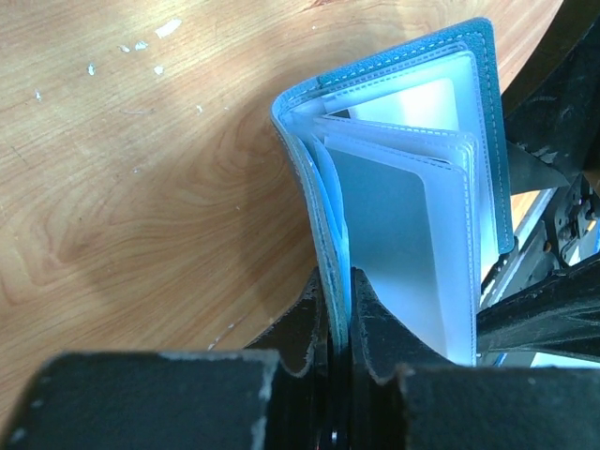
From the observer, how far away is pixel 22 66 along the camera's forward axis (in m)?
0.108

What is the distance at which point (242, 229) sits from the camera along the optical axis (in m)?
0.150

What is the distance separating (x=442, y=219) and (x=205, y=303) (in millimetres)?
84

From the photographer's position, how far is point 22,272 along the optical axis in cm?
11.1

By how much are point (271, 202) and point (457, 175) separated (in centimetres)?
7.6

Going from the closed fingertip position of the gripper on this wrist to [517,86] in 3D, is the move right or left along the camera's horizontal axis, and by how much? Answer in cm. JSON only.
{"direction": "right", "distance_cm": 6.5}

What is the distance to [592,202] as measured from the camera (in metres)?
0.370

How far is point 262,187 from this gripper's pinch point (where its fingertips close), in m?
0.044

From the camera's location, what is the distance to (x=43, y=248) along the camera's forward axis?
11.4 centimetres

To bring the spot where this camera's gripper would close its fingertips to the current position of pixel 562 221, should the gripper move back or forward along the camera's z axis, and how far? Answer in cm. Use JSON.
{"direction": "forward", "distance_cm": 19.6}

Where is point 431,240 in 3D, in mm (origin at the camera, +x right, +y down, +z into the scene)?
(37, 4, 112)

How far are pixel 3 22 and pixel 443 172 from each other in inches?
4.44

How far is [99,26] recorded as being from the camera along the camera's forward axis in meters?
0.117

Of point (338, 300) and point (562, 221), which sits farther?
point (562, 221)

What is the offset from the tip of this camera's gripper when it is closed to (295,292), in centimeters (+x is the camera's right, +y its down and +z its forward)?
(-1.7, 0.9, 1.9)

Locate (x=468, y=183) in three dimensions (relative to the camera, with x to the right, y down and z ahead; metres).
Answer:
(0.044, -0.011, 0.101)

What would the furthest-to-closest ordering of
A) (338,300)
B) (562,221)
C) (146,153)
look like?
(562,221), (146,153), (338,300)

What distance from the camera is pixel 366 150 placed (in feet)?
0.364

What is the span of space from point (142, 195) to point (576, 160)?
0.169 metres

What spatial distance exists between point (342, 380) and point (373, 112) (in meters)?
0.083

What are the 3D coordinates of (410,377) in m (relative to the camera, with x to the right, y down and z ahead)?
(0.009, 0.012, 0.032)

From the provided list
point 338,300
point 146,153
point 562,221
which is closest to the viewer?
point 338,300

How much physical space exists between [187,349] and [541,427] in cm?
12.8

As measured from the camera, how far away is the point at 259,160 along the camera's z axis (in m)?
0.151

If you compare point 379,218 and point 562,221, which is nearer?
point 379,218

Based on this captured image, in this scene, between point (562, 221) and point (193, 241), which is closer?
point (193, 241)

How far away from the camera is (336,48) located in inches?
6.65
